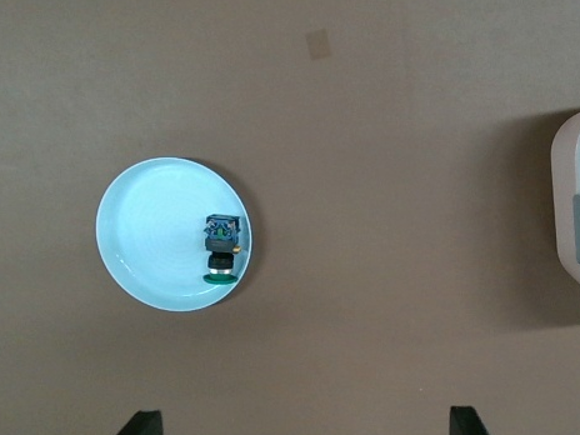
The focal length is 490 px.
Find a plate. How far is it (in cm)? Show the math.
Location: (154, 209)
Edge pixels: (96, 234), (250, 234)
Size in pixels = 250 - 96 = 154 px
Actual size: about 18.4 cm
Distance from the camera = focal length * actual size / size in pixels = 490 * 18.4 / 154 = 58.5 cm
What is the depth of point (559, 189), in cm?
50.4
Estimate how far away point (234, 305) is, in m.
0.600
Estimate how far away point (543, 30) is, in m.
0.521
